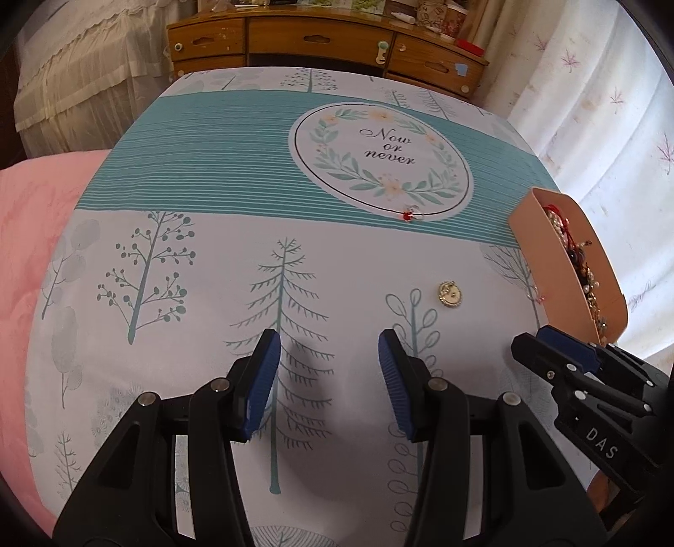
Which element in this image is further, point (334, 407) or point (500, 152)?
point (500, 152)

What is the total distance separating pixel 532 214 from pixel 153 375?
0.331 m

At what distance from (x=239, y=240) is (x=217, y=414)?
131mm

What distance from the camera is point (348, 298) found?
0.164 m

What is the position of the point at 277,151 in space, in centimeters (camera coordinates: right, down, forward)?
(-5.0, -10.8, 22.7)

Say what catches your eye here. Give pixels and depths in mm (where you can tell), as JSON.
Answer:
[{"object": "pink blanket", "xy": [37, 236]}, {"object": "red charm", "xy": [409, 214], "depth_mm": 200}, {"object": "gold brooch", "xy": [448, 294], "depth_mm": 170}, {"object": "white curtain", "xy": [606, 105]}]

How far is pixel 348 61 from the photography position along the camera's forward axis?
69.4 cm

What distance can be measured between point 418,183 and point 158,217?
0.768 ft

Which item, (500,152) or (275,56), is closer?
(500,152)

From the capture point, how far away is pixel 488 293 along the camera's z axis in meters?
0.180

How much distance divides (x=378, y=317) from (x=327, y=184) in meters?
0.118

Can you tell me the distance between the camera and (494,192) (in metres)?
0.248

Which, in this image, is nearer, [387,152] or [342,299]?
[342,299]

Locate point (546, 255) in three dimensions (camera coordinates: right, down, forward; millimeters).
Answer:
(200, -9, 176)

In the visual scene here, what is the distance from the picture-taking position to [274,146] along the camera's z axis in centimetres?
23.0

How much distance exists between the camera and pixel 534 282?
0.633ft

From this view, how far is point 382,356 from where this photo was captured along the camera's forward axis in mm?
116

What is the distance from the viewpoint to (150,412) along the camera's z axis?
2.23 inches
